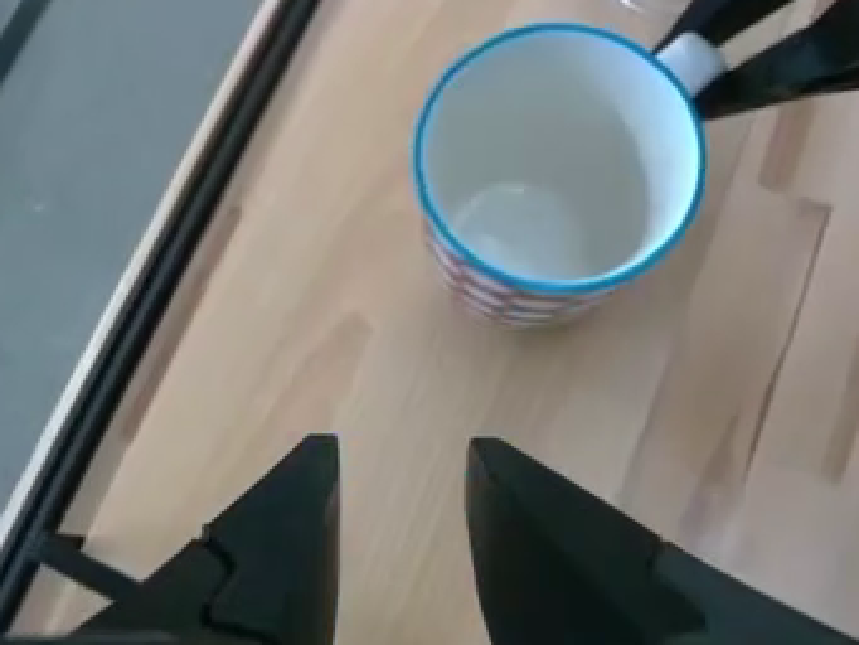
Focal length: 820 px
Q1. What forward advance puts the fingertips level with the white mug located at (560, 147)? I need it in cm. Return JSON.
A1. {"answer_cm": 18.7}

Q2. Calculate the end-effector-frame translation, excluding approach, that aligns the gripper with the white mug located at (560, 147). I need it in cm. Return JSON. Count right and up as positive.
A2. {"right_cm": 6.8, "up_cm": 1.8}

Q3. Determine, in the wrist camera frame, whether the TCP must shift up or down to point straight at the white handle located at (688, 56). Return JSON.
A3. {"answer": "up"}

